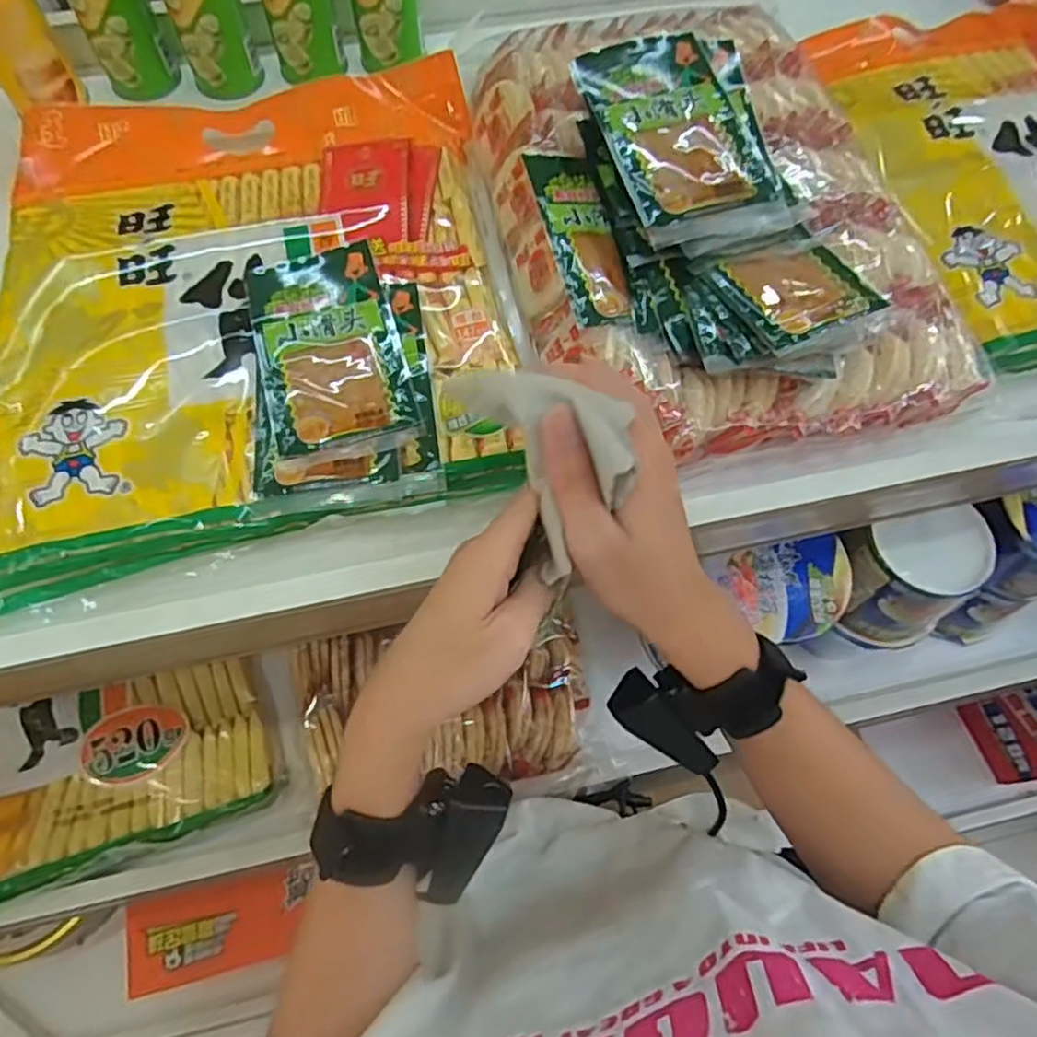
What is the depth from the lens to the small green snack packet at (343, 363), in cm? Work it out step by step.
Opposite edges: (304, 258), (351, 445)
Real size across the line of sight: about 13.7 cm
Size in the image = sqrt((351 - 304)^2 + (445 - 258)^2) = 193 px
Focal length: about 700 px
Distance from the camera = focal length * real size / size in the image = 700 * 13.7 / 193 = 49.7 cm
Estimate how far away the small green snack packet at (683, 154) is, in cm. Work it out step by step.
Opposite edges: (642, 36), (736, 240)
Real size across the line of sight: about 16.1 cm
Size in the image = sqrt((736 - 642)^2 + (240 - 36)^2) = 225 px
Distance from the camera = focal length * real size / size in the image = 700 * 16.1 / 225 = 50.1 cm
